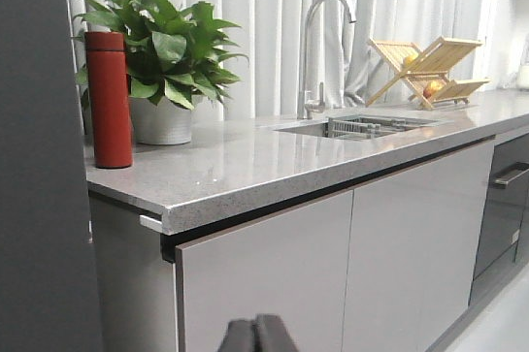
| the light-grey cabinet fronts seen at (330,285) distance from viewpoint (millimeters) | 1027 |
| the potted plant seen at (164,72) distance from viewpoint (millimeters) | 1009 |
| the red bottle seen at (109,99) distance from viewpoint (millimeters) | 831 |
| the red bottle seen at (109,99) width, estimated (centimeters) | 6.4 |
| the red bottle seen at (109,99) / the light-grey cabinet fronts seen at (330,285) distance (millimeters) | 580 |
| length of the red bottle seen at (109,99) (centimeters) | 23.4 |
